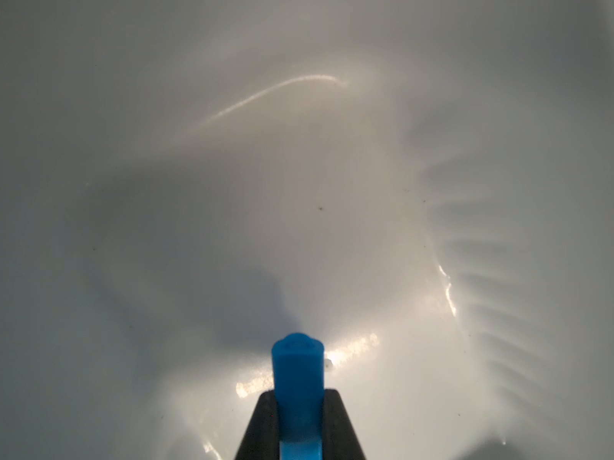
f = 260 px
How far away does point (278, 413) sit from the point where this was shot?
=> By my estimate, point (278, 413) is 78 mm from the camera.
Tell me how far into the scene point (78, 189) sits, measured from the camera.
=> Relative to the camera, point (78, 189) sits at a depth of 85 mm.
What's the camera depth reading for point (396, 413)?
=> Along the camera's viewing axis, point (396, 413) is 123 mm out.
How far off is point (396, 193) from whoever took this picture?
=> Measured from the camera, point (396, 193) is 99 mm away.
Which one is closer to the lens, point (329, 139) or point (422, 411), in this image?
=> Measured from the camera, the closer of point (329, 139) and point (422, 411) is point (329, 139).
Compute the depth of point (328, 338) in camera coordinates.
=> The distance from the camera to point (328, 338) comes out to 113 mm.
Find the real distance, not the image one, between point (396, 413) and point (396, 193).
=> As the crow flies, point (396, 413) to point (396, 193) is 100 mm.
